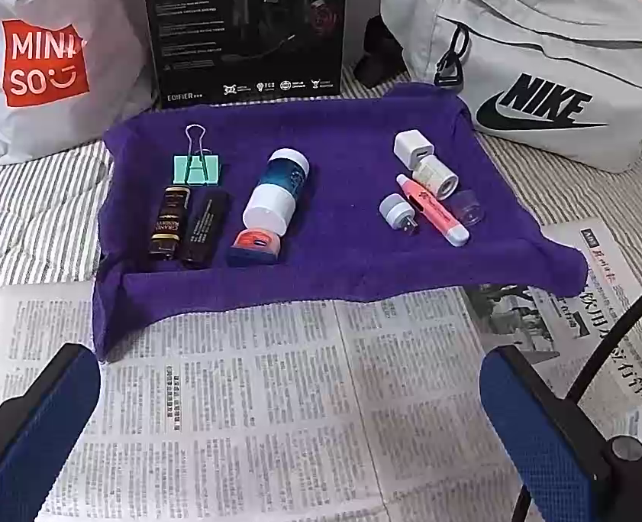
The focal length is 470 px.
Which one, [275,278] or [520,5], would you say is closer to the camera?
[275,278]

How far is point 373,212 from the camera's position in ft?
1.305

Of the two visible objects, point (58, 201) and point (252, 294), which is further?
point (58, 201)

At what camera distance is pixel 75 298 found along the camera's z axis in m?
0.327

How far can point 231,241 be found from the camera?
37.0 cm

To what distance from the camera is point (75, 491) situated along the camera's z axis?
236 millimetres

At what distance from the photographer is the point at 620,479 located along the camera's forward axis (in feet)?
0.203

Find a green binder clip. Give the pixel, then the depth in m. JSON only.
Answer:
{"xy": [197, 167], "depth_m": 0.406}

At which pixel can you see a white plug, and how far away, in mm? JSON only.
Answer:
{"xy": [413, 148], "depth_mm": 419}

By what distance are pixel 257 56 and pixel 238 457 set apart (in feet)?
1.306

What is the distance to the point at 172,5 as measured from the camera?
1.322 ft

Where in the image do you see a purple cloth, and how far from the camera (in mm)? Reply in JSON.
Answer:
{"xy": [344, 267], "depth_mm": 318}

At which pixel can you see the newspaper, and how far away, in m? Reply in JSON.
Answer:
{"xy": [253, 450], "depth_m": 0.269}

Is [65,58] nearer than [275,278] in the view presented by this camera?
No

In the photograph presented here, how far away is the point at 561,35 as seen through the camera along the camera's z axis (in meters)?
0.402

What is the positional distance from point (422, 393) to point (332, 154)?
0.248 meters

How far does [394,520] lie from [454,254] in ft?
0.609

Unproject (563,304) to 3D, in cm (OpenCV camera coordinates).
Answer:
(19.8, 3.9, 34.7)

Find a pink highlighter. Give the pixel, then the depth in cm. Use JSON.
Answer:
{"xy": [433, 211], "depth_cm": 38.6}

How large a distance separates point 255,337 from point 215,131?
0.224 m

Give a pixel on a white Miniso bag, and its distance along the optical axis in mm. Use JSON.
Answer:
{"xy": [31, 30], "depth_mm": 323}

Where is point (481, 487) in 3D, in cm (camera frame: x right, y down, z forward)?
(9.9, 14.0, 25.2)

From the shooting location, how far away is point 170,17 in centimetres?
41.3
